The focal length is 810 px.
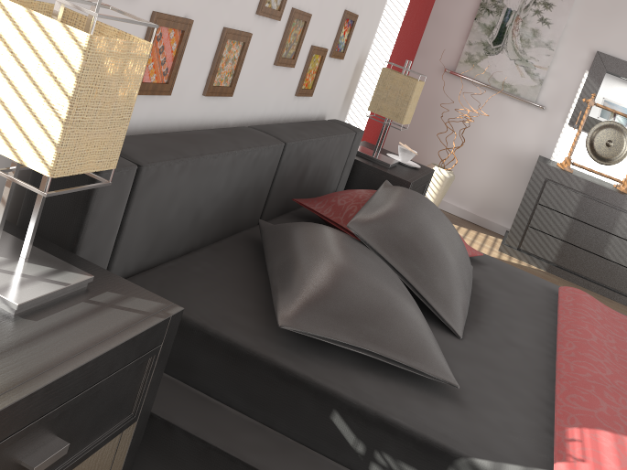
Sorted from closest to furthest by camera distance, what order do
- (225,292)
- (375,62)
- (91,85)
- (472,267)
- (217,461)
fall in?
(91,85) < (217,461) < (225,292) < (472,267) < (375,62)

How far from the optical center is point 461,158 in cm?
558

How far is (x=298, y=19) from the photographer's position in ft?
9.00

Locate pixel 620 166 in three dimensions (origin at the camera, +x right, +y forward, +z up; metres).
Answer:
(2.00, 5.29, 0.45)

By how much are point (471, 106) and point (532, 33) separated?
0.61 m

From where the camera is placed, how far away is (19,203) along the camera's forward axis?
1648mm

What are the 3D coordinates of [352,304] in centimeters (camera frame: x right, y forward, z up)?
(9, 177, -15)

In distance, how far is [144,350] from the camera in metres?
1.33

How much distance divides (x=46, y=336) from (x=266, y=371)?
1.87ft

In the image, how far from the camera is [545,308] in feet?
9.24

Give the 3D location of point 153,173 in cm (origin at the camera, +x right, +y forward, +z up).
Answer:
(-34, 172, 13)

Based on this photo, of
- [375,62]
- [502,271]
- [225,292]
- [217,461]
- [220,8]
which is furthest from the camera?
[375,62]

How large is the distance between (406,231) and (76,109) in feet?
4.21

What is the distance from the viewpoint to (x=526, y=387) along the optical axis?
202cm

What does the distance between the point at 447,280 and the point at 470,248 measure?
2.71 feet

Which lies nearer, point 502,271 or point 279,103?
point 279,103

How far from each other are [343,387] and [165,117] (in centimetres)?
88

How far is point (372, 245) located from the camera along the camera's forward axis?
218cm

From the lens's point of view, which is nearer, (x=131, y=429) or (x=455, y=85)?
(x=131, y=429)

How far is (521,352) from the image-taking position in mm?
2262

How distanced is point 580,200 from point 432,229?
280 centimetres

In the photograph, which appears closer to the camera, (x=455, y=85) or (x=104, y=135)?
(x=104, y=135)

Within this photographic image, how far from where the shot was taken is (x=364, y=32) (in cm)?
364
